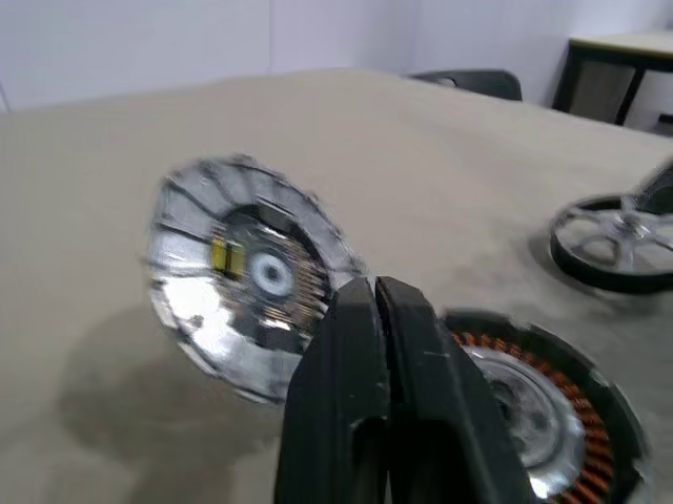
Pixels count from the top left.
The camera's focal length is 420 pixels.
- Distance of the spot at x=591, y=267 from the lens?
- 22.7 centimetres
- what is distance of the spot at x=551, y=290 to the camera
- 22.8 centimetres
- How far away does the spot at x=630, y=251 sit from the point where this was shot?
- 23.1 centimetres
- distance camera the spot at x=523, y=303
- 21.7 centimetres
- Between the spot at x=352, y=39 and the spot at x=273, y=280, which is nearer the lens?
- The spot at x=273, y=280
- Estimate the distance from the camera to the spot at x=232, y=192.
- 14.7 centimetres
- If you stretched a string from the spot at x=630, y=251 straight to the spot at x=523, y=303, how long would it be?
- 7.6 centimetres
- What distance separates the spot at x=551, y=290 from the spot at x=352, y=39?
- 73.3 centimetres
